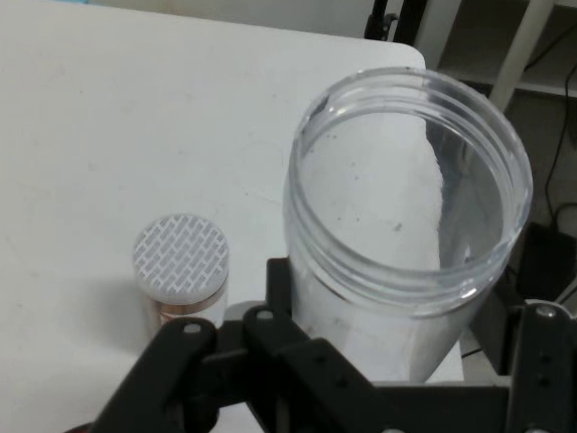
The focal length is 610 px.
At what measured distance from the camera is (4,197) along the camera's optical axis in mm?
562

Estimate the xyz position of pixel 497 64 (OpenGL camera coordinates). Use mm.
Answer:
(433, 314, -1276)

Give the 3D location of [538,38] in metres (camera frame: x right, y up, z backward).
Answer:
(0.439, 0.314, -1.089)

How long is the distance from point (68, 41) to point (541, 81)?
0.923 m

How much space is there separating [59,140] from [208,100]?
0.527 ft

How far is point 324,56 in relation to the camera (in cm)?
72.8

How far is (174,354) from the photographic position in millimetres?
128

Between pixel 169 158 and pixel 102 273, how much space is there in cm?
14.3

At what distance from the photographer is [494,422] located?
0.108 m

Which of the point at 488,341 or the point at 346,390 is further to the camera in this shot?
the point at 488,341

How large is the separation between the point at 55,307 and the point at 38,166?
159 mm

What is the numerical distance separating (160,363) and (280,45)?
65.3cm

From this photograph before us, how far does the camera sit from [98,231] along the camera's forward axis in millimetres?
549

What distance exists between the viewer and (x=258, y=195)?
593mm

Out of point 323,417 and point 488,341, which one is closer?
point 323,417

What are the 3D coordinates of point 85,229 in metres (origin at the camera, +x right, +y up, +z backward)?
(-0.183, -0.011, -0.549)

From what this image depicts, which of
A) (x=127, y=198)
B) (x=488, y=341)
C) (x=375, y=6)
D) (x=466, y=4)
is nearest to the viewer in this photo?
(x=488, y=341)

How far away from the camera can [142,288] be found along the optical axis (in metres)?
0.398

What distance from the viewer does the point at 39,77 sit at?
0.664m

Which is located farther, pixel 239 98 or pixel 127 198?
pixel 239 98

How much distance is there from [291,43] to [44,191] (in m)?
0.340

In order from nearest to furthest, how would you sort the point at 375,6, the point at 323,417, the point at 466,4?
the point at 323,417, the point at 375,6, the point at 466,4

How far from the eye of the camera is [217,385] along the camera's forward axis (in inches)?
5.42
